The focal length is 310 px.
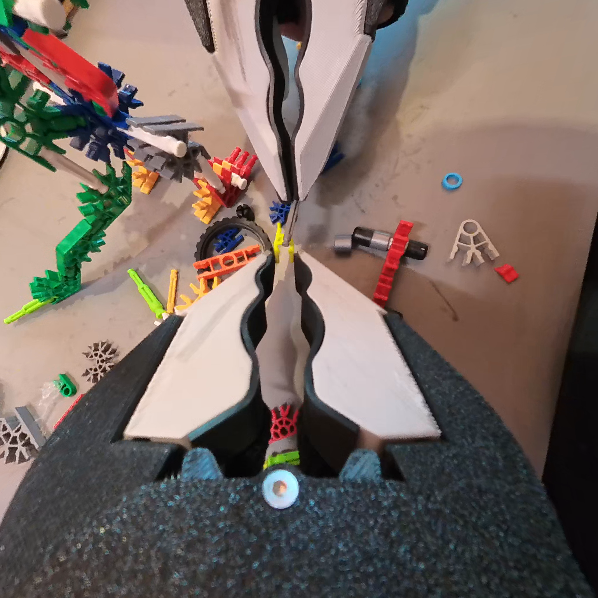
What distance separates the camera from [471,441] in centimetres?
6.4

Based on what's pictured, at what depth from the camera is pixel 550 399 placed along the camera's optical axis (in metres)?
0.15

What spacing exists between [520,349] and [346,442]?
4.94 inches

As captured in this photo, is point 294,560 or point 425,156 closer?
point 294,560

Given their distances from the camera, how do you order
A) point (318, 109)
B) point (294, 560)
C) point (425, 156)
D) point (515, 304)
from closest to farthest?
point (294, 560) → point (318, 109) → point (515, 304) → point (425, 156)

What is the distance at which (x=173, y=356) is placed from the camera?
3.17 inches

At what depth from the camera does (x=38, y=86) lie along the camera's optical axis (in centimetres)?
24.4

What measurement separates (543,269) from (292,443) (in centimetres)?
15.1

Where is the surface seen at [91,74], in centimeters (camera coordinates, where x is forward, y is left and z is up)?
(9.2, 6.5, 7.0)

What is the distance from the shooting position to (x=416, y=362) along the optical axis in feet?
0.27

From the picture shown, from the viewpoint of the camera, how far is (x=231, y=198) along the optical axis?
0.18m

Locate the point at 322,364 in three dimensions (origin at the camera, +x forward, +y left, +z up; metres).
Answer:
(0.079, -0.006, -0.016)

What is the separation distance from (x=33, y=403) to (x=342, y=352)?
19.6 cm

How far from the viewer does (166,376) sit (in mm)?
75

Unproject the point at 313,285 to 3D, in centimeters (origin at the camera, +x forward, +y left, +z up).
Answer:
(10.9, -0.5, 0.5)

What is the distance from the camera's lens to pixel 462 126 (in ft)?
0.59

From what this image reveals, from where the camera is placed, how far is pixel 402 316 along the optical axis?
0.533ft

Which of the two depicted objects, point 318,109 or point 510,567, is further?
point 318,109

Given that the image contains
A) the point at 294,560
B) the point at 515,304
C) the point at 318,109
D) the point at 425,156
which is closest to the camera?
the point at 294,560

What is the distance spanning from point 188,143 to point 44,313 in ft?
0.47

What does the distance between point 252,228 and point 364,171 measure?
7.4 centimetres

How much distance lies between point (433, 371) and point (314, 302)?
0.130ft
